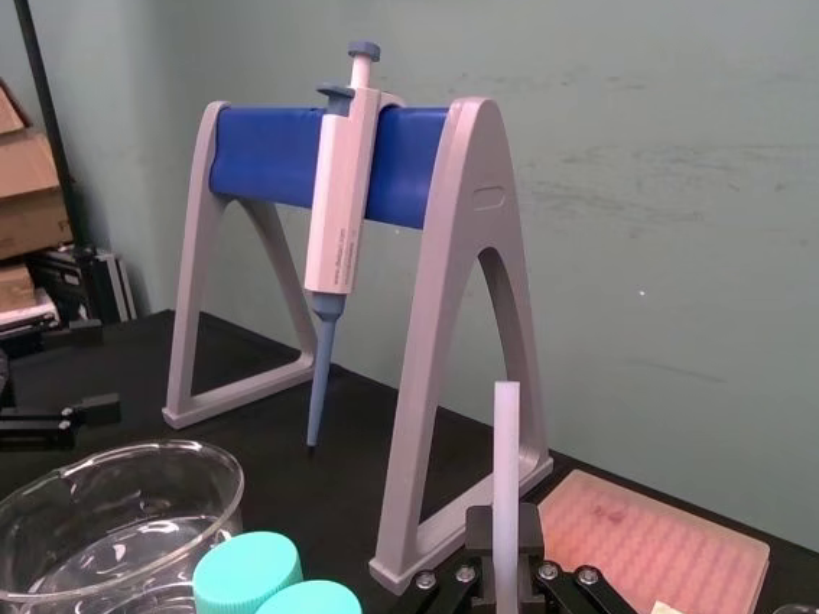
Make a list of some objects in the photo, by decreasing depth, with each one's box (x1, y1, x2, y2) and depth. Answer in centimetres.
- cardboard box: [0, 131, 72, 259], 147.4 cm
- cardboard box: [0, 79, 29, 136], 142.9 cm
- cardboard box: [0, 264, 36, 312], 142.2 cm
- pipette: [305, 42, 402, 451], 32.0 cm
- blue pipette stand: [163, 98, 552, 592], 29.6 cm

